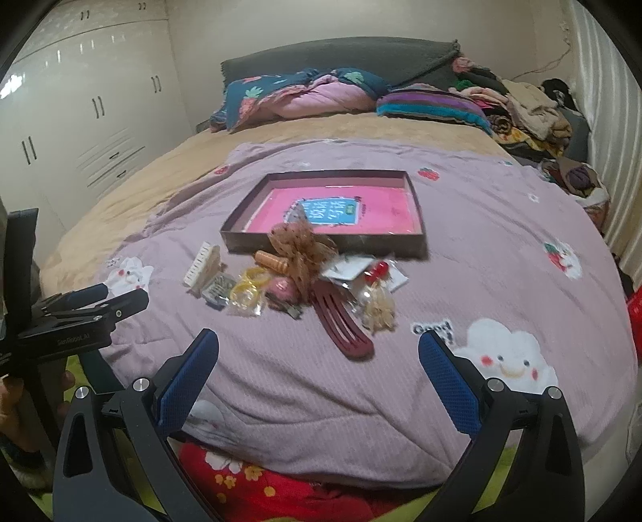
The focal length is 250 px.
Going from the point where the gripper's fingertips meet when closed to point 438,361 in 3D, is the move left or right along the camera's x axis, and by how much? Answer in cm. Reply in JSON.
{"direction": "right", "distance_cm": 5.0}

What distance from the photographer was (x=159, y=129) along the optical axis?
1.958 meters

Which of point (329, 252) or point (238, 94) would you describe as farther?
point (238, 94)

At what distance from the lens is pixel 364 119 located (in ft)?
3.460

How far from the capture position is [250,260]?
0.362 meters

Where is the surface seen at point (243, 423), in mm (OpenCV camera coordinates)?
(-83, 174, 220)

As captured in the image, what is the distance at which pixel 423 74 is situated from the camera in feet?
4.705

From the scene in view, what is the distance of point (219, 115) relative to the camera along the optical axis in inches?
54.27

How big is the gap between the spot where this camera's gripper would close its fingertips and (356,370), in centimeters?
12.2

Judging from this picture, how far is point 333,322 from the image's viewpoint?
26.8cm

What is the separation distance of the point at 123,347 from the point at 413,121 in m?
1.339

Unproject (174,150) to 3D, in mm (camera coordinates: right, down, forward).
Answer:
(-954, -748, 1299)

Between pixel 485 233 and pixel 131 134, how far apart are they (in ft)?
9.096

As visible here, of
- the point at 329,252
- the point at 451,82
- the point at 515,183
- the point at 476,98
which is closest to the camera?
the point at 329,252

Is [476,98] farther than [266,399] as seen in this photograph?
Yes

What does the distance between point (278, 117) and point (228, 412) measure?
1.520m

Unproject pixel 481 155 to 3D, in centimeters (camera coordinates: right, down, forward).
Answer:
(52.9, -35.1, 62.0)

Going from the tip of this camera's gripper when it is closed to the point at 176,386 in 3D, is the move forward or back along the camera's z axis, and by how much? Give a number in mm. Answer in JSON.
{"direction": "back", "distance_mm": 60}

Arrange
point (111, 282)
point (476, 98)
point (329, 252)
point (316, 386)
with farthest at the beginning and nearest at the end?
point (476, 98) → point (111, 282) → point (329, 252) → point (316, 386)

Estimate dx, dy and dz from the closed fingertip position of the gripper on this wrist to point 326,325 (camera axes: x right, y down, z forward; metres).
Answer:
(0.007, 0.031, 0.138)

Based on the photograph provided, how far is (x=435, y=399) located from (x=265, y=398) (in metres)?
0.169

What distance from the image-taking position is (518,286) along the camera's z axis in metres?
0.257

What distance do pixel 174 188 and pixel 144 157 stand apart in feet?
6.298

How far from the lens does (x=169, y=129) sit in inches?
82.26

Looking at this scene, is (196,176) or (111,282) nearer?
(111,282)

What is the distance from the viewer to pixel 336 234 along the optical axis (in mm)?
325

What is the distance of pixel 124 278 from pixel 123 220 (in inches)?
15.27
